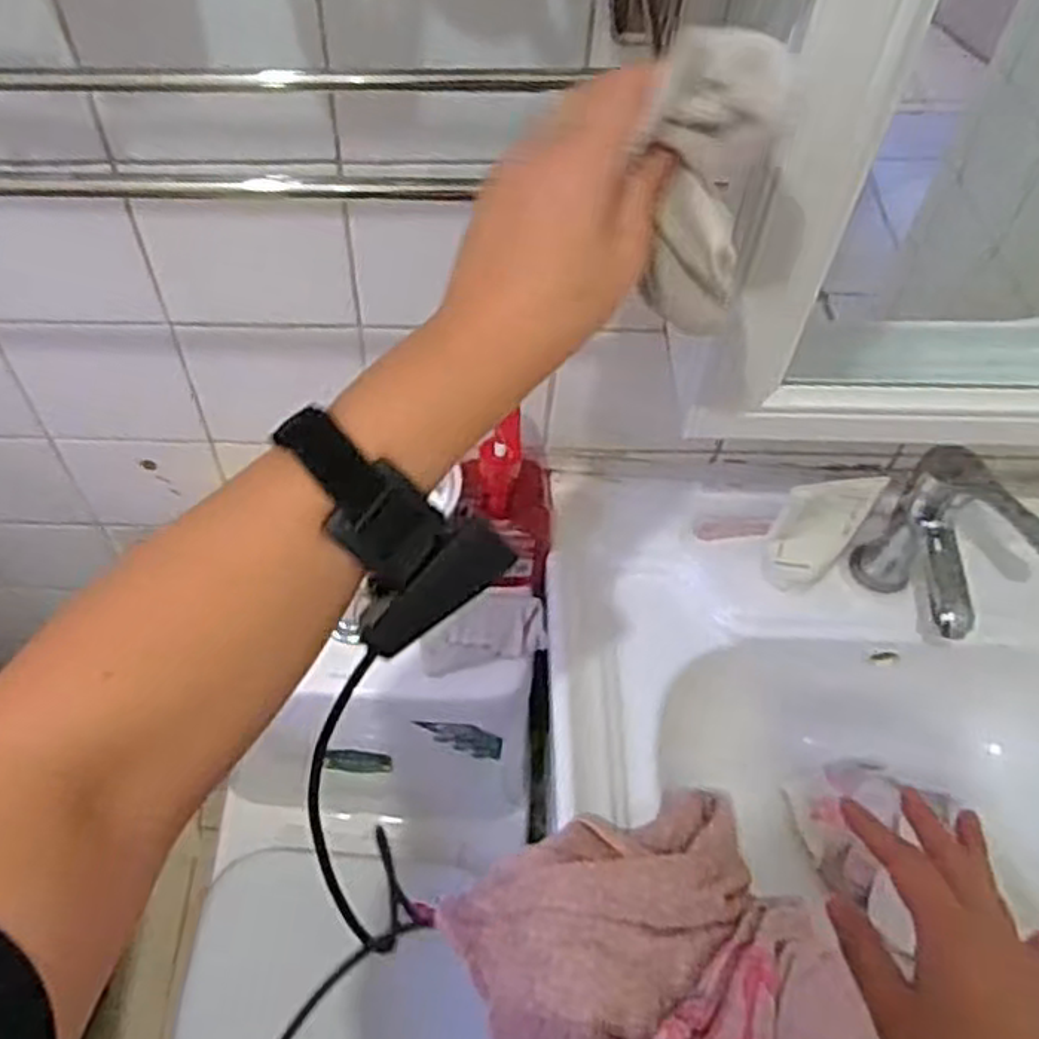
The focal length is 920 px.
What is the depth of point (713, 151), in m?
0.348
